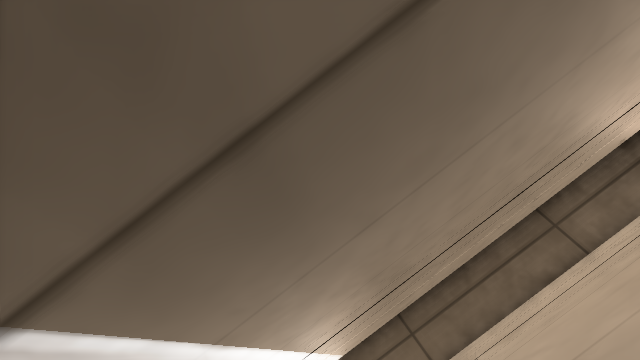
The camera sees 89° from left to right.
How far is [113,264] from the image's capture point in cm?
12.5

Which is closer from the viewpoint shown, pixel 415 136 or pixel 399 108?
pixel 399 108

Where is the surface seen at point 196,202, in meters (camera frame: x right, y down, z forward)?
(-0.047, 0.009, 0.126)

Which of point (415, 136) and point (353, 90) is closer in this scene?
point (353, 90)

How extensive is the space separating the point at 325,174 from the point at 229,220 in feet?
0.16

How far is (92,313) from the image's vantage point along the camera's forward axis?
0.459ft

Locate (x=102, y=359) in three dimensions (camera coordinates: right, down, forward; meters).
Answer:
(-0.114, 0.094, 0.172)

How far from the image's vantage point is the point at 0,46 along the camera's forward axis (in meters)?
0.06

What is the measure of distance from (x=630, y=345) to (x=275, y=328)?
0.25 m

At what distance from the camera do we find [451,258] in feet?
1.94

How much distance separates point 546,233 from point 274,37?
0.83 metres

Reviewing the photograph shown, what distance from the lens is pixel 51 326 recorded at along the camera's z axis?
0.13m

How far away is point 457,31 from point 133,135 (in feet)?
0.42

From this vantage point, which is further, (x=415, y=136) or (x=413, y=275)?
(x=413, y=275)

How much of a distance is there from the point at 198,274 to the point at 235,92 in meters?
0.10

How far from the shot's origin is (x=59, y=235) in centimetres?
10.3

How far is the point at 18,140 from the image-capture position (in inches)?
3.05

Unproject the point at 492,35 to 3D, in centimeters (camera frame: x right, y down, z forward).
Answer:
(8.1, -6.8, 15.4)

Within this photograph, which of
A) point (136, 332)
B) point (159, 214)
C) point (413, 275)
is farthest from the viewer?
point (413, 275)

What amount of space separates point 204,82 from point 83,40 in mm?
29

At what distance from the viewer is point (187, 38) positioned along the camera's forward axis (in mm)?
82

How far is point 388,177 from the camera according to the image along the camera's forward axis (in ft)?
0.67

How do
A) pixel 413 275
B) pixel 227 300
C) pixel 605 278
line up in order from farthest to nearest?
1. pixel 413 275
2. pixel 605 278
3. pixel 227 300
